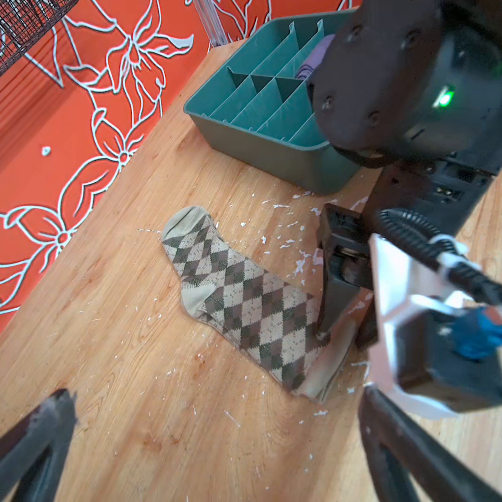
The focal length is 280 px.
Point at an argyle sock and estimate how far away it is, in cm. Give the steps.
Pixel: (257, 309)
Endpoints: (225, 337), (273, 274)
Size in pixels = sqrt((273 - 225)^2 + (337 - 274)^2) = 79 px
True size ≈ 8.8 cm
Distance from the camera = focal length * true size / size in pixels = 280 * 8.8 / 79 = 31.2 cm
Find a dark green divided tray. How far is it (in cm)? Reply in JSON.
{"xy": [248, 108], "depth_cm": 45.1}
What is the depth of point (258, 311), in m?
0.319
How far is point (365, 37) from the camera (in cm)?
12.1
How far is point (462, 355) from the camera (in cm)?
11.8
